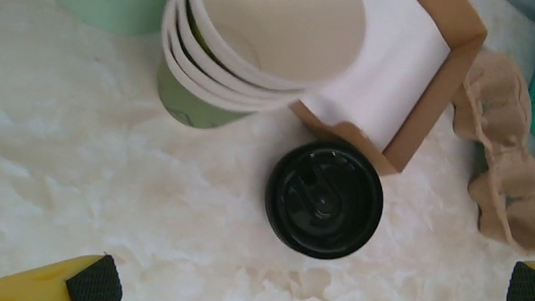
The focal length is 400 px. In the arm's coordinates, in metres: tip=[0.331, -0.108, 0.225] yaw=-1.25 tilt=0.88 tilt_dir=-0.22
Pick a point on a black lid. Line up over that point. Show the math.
Black lid: pixel (323, 190)
Where the gripper would land: (148, 252)
Gap right in the picture ≈ 0.123 m
Gap up in the picture ≈ 0.049 m
Picture right, in the arm's axes = (cos(yaw), sin(yaw)) = (cos(-1.25), sin(-1.25)) = (0.315, -0.949)
Picture up, in the arm's axes = (-sin(yaw), cos(yaw)) = (0.949, 0.315)
Move = gap right · picture right + gap up · picture up = 0.123 · (0.315, -0.949) + 0.049 · (0.949, 0.315) = (0.085, -0.101) m
Goal = tip + move = (0.331, -0.108) + (0.085, -0.101) = (0.416, -0.209) m
Distance to move = √(0.085² + (-0.101)²) = 0.132 m
Lined up before the move (within 0.02 m)? 0.132 ≥ 0.02, so no
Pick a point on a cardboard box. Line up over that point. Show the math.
Cardboard box: pixel (462, 28)
Where the gripper would land: (148, 252)
Gap right in the picture ≈ 0.288 m
Gap up in the picture ≈ 0.231 m
Picture right, in the arm's axes = (cos(yaw), sin(yaw)) = (cos(-1.25), sin(-1.25)) = (0.315, -0.949)
Picture up, in the arm's axes = (-sin(yaw), cos(yaw)) = (0.949, 0.315)
Move = gap right · picture right + gap up · picture up = 0.288 · (0.315, -0.949) + 0.231 · (0.949, 0.315) = (0.310, -0.201) m
Goal = tip + move = (0.331, -0.108) + (0.310, -0.201) = (0.641, -0.309) m
Distance to move = √(0.310² + (-0.201)²) = 0.369 m
Lined up before the move (within 0.02 m)? 0.369 ≥ 0.02, so no
